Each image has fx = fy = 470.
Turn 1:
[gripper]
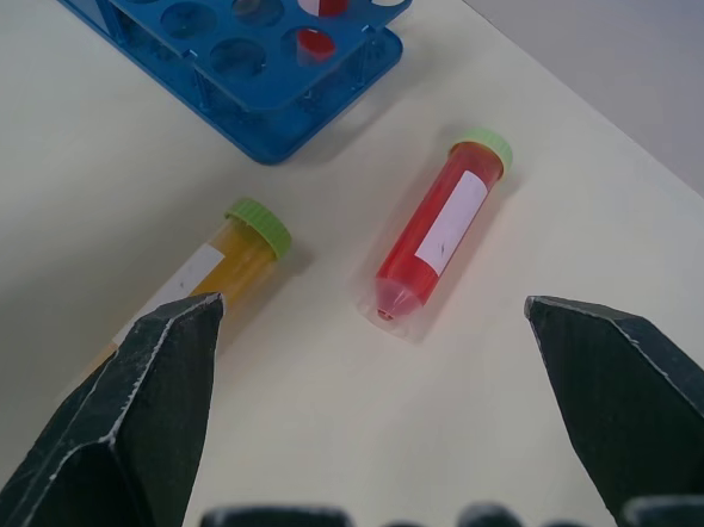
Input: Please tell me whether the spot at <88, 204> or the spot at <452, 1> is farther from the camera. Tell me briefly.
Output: My answer is the spot at <452, 1>.
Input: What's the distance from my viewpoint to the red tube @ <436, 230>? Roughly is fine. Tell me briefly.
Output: 0.24 meters, roughly.
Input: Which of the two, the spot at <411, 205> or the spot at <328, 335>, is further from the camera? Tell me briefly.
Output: The spot at <411, 205>.
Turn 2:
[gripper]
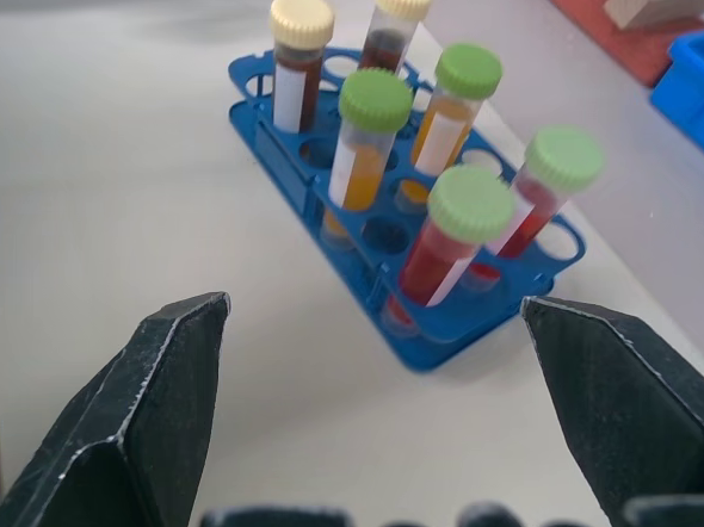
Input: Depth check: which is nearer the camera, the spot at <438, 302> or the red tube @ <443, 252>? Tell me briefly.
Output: That's the red tube @ <443, 252>.
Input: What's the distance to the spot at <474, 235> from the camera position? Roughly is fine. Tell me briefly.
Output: 0.20 meters, roughly.
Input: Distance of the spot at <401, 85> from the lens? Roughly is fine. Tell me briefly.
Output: The spot at <401, 85> sits about 0.22 meters away.
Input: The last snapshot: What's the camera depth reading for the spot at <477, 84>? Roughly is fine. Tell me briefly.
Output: Somewhere near 0.24 meters.
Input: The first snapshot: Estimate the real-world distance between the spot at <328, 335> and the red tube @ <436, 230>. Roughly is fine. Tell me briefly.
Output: About 0.08 meters.
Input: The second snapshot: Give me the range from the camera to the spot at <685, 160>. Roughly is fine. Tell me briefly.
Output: Approximately 0.43 meters.
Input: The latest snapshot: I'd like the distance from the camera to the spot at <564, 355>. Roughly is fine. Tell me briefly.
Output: 0.09 meters.
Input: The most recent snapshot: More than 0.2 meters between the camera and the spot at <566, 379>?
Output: No.
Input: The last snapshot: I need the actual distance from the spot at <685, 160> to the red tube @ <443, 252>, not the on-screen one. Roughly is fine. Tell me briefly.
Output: 0.35 meters or so.
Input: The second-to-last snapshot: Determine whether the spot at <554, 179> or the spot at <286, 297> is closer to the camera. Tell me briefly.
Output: The spot at <286, 297> is the nearer one.
